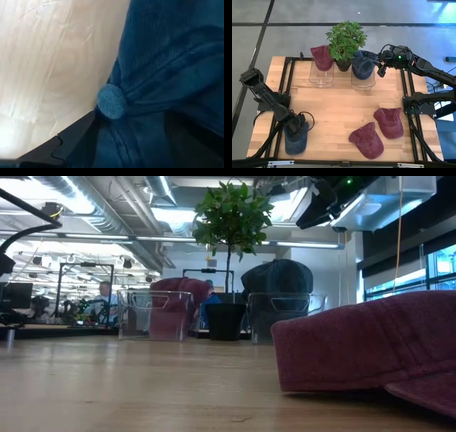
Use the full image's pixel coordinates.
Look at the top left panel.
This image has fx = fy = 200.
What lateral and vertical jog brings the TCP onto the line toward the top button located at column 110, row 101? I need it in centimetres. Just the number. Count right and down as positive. -0.8, -1.4
